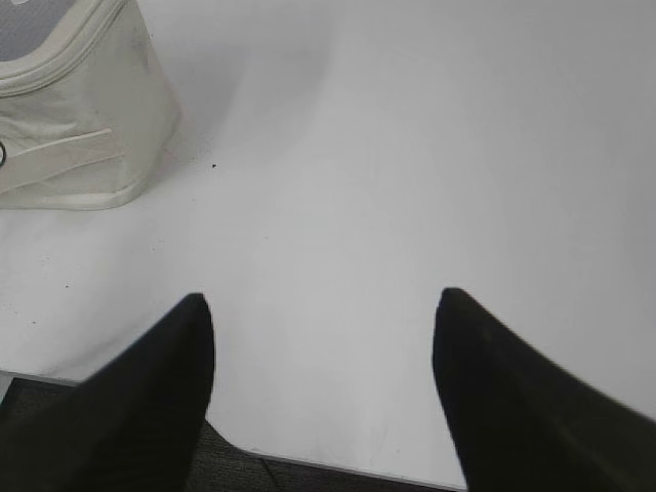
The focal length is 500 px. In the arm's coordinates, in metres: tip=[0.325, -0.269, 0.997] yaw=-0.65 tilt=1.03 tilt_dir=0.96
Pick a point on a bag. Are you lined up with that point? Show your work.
Bag: at (89, 112)
Going straight down, the gripper lands at: (347, 481)
Offset right in the picture ≈ -0.166 m
Offset up in the picture ≈ 0.218 m
Picture right, in the arm's axes = (cos(yaw), sin(yaw)) = (cos(-0.65), sin(-0.65)) = (0.796, -0.605)
Picture up, in the arm's axes = (-sin(yaw), cos(yaw)) = (0.605, 0.796)
Move = offset right × picture right + offset up × picture up = -0.166 × (0.796, -0.605) + 0.218 × (0.605, 0.796) = (0.000, 0.274) m
New position = tip + move = (0.325, -0.269) + (0.000, 0.274) = (0.325, 0.005) m
Distance to move = √(0.000² + 0.274²) = 0.274 m
Lined up (within 0.02 m)? 0.274 ≥ 0.02, so no
